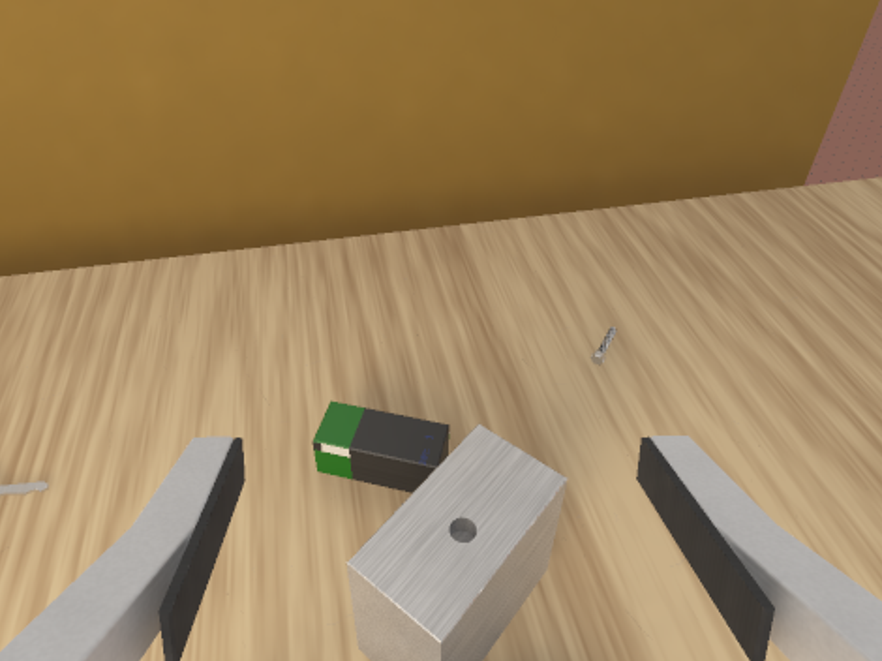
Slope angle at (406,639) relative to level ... 90 deg
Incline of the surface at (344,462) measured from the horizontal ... 90 deg
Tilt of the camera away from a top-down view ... 47 deg
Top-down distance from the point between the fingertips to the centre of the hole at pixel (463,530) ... 2.7 in
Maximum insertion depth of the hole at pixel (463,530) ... 0.4 in
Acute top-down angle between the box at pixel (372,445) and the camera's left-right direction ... 13 deg
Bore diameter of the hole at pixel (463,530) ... 0.4 in
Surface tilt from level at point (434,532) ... 0 deg
